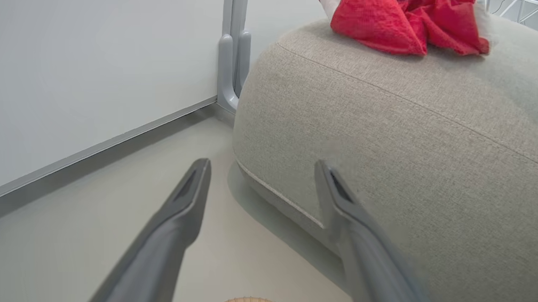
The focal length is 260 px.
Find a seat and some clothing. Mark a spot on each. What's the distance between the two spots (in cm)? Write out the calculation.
Seat: at (420, 141), depth ≈ 26.8 cm
Clothing: at (393, 13), depth ≈ 28.7 cm
Difference across the image ≈ 14.6 cm
Depth difference = 28.7 − 26.8 = 1.9 cm
Total distance = √(difference across the image² + depth difference²) = √(14.6² + 1.9²) = 14.7 cm
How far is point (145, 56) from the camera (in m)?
0.487
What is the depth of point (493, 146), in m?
0.245
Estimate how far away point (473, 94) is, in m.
0.272
